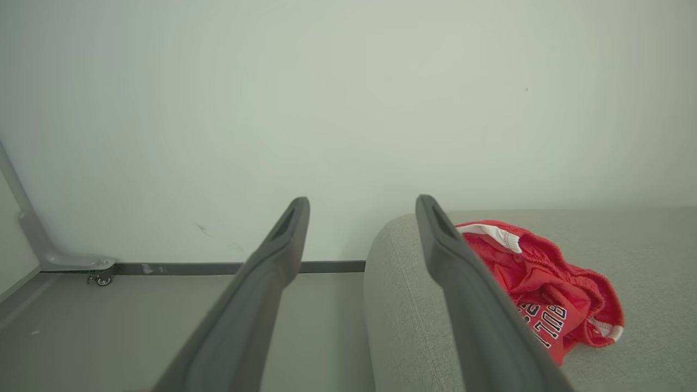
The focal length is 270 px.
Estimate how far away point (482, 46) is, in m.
0.58
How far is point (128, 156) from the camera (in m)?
0.69
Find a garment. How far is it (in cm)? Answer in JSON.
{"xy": [550, 289], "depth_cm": 28.7}
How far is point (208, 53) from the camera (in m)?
0.58
